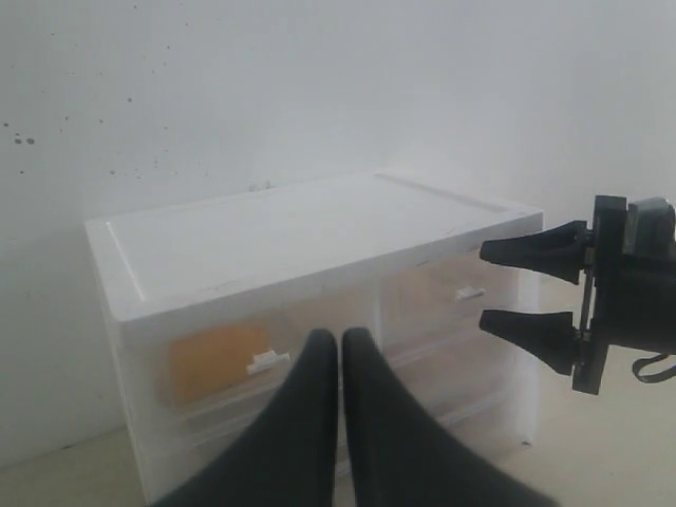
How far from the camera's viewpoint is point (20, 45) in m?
0.437

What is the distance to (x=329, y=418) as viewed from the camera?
80mm

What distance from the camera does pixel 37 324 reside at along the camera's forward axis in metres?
0.496

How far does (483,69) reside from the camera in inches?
26.48

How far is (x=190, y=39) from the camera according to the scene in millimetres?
498

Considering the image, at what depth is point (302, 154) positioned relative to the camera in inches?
22.95

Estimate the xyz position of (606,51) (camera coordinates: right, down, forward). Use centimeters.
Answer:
(39.8, -26.3, 77.2)

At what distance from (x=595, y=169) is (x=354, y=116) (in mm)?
450

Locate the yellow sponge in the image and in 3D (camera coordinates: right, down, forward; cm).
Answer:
(210, 363), at (-8.0, 8.5, 33.3)

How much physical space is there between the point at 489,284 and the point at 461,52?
331 millimetres

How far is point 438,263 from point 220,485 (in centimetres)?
37.3

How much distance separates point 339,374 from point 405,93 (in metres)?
0.571

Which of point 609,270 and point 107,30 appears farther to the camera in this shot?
point 107,30

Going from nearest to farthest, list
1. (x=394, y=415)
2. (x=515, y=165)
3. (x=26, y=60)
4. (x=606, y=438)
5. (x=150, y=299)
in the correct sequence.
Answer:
(x=394, y=415)
(x=150, y=299)
(x=26, y=60)
(x=606, y=438)
(x=515, y=165)

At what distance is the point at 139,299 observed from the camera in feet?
1.038

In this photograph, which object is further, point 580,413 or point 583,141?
point 583,141

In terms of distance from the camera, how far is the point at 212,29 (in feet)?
1.658

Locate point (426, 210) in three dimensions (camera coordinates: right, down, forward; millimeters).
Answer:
(83, -18, 478)
